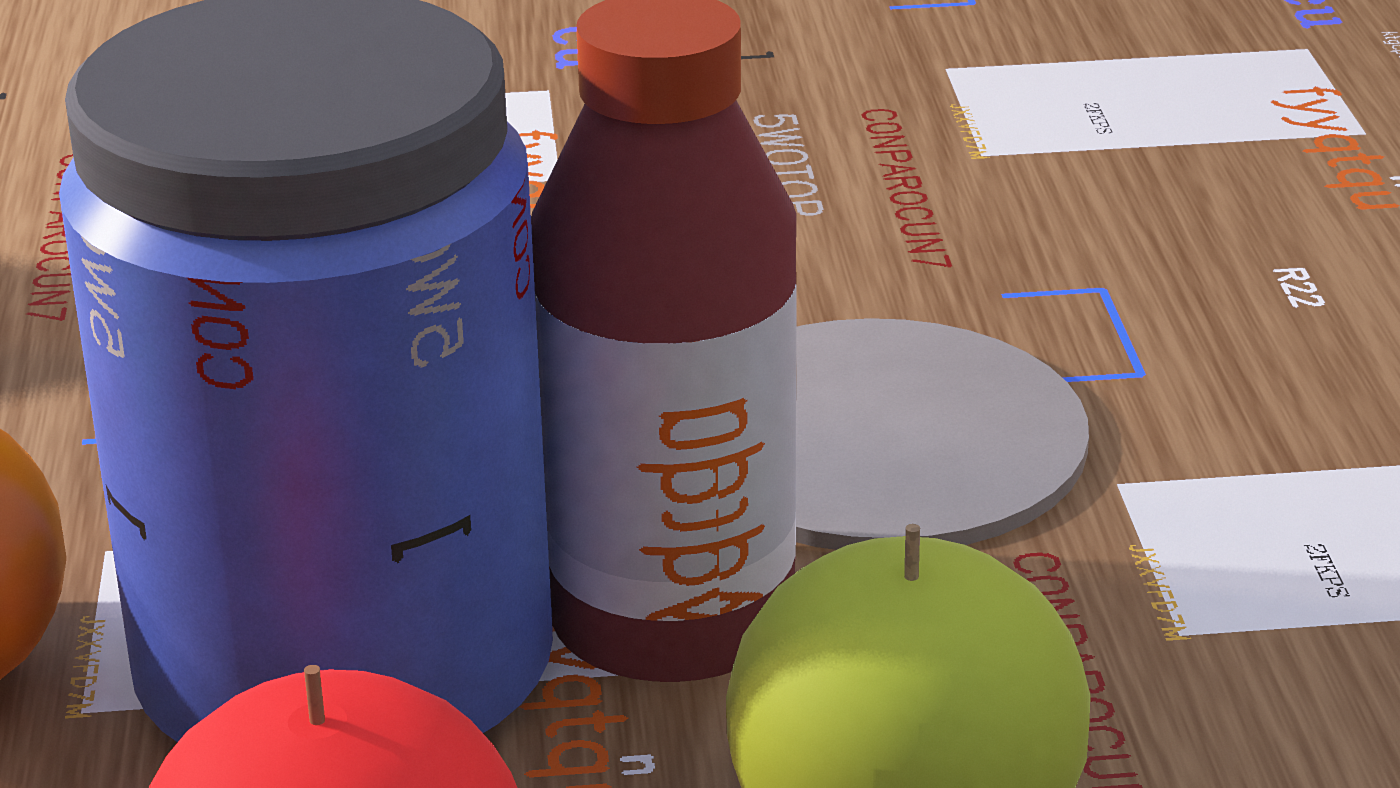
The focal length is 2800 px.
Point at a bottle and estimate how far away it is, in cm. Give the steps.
Position in the image: (665, 349)
Opposite edges: (537, 342), (795, 338)
Size in pixels = √((795 - 537)² + (342 - 338)²) = 258 px
Actual size ≈ 4.9 cm
Depth = focal length · actual size / size in pixels = 2800 · 4.9 / 258 = 53.2 cm
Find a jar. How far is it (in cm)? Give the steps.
Position in the image: (312, 351)
Opposite edges: (87, 379), (537, 356)
Size in pixels = √((537 - 87)² + (379 - 356)²) = 451 px
Actual size ≈ 8.1 cm
Depth = focal length · actual size / size in pixels = 2800 · 8.1 / 451 = 50.3 cm
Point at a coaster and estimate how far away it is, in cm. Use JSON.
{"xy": [927, 433], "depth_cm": 62.7}
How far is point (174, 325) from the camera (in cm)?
47.7
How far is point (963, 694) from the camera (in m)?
0.468
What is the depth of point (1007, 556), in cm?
59.2
